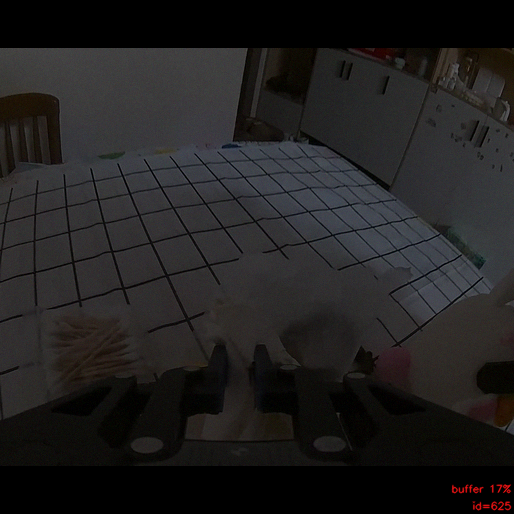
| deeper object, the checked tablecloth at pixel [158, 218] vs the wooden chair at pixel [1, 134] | The wooden chair |
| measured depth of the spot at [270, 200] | 15 inches |
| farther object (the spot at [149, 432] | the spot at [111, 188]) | The spot at [111, 188] |
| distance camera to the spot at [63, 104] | 31 inches |
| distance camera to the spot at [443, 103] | 58 inches |
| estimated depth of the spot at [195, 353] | 8 inches |
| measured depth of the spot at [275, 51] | 98 inches |
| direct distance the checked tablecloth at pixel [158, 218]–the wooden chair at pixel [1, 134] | 33 inches |
